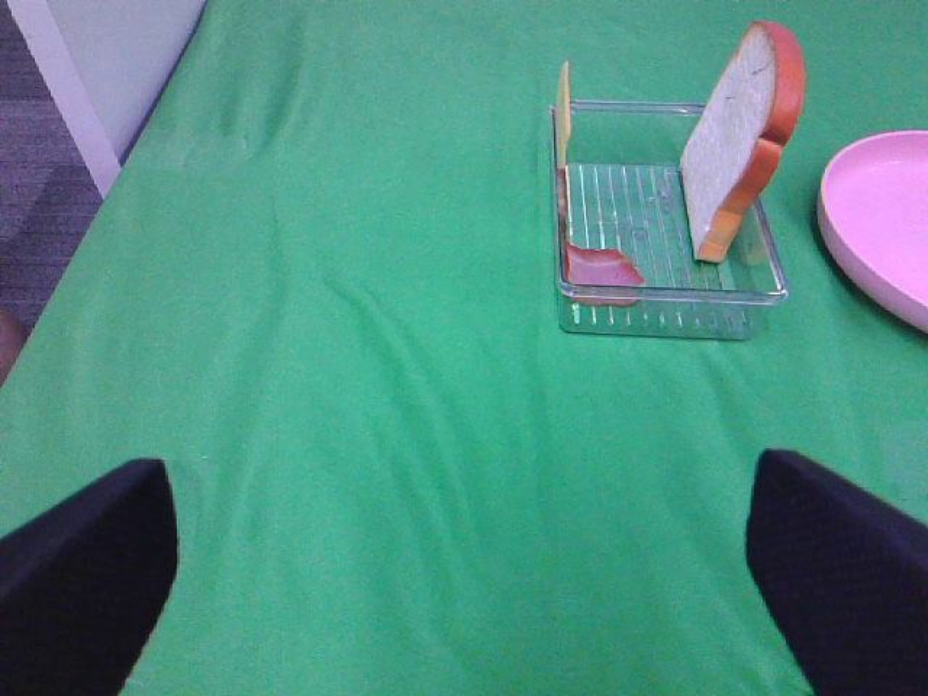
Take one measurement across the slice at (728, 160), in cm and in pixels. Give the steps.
Physical size ~ 13.8 cm
Endpoints: (692, 234), (792, 33)
Apparent size = sqrt((792 - 692)**2 + (234 - 33)**2) = 225 px
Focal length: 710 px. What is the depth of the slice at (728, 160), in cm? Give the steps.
Depth = focal length * physical size / apparent size = 710 * 13.8 / 225 = 43.5 cm
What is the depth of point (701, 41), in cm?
69.1
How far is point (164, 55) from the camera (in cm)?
62.9
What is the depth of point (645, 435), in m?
0.412
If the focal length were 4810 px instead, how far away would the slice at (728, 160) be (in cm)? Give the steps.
Depth = focal length * physical size / apparent size = 4810 * 13.8 / 225 = 295.0 cm
